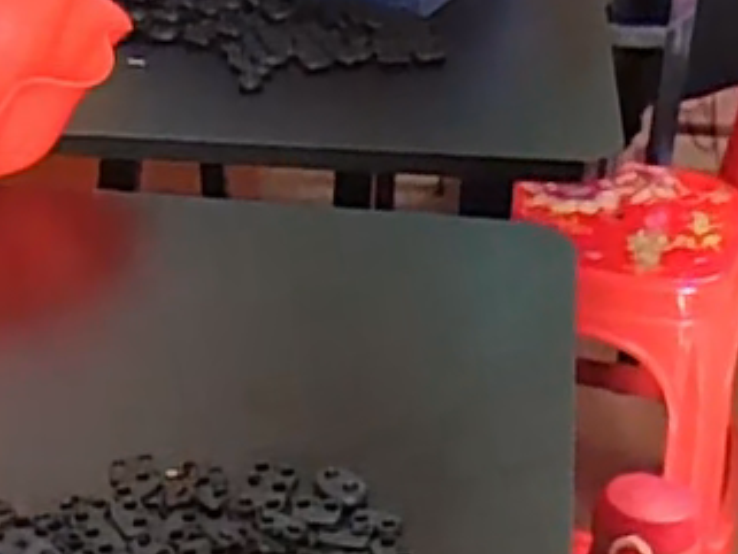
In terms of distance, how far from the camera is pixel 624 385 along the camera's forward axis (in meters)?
1.64

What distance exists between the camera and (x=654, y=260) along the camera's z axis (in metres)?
1.28

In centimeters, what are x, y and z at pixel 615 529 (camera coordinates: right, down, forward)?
(14.0, 14.4, 73.7)

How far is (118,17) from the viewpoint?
0.74 m

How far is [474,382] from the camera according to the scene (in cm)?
55.6

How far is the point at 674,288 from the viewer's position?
1.24 metres

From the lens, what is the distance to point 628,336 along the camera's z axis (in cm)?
126.2

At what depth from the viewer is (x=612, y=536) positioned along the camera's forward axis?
734 mm

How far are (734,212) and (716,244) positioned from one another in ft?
0.17

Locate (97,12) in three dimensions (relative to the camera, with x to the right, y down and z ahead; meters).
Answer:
(-0.157, -0.153, 0.746)

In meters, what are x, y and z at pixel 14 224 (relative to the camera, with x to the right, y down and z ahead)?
(-0.188, -0.028, 0.678)

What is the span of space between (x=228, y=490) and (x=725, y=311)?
0.89m

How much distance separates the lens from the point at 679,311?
124.6 cm

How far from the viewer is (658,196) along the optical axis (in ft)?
4.55
